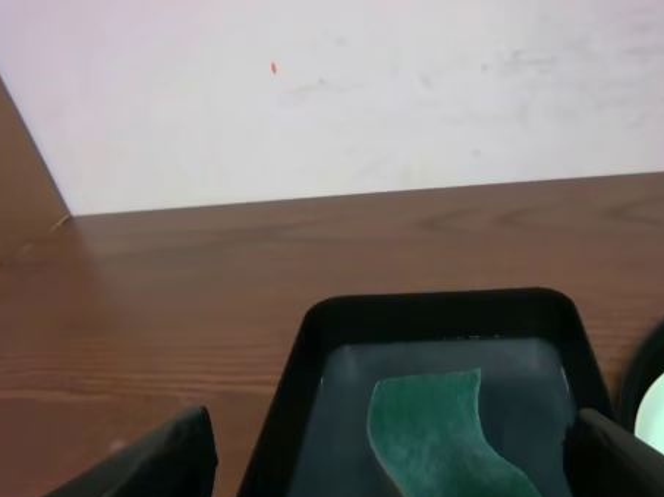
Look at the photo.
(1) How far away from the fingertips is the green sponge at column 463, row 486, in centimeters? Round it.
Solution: ~16 cm
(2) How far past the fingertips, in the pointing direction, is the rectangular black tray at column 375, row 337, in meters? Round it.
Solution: ~0.24 m
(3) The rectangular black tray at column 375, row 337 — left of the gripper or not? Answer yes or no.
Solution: Yes
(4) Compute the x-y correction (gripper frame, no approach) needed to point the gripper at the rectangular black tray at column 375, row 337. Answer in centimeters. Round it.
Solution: Left by 1 cm; down by 14 cm
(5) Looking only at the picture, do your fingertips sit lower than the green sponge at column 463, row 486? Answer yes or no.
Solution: No
